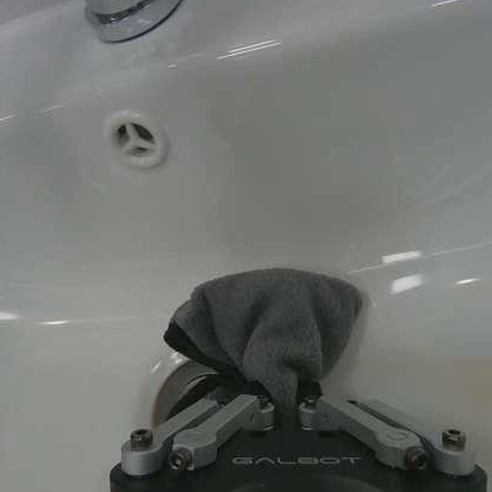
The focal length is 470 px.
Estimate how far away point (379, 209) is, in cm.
21.1
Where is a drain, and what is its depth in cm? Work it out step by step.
Pixel: (137, 139)
Edges: (136, 112), (136, 166)
Apparent size = 166 - 112 = 54 px
Actual size: about 2.6 cm
Distance = focal length * actual size / apparent size = 470 * 2.6 / 54 = 22.6 cm
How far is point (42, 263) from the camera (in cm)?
27.9
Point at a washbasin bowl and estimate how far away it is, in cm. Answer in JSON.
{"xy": [436, 151], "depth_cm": 19.0}
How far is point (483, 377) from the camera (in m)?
0.192
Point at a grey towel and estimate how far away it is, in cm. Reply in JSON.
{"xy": [272, 328], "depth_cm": 18.3}
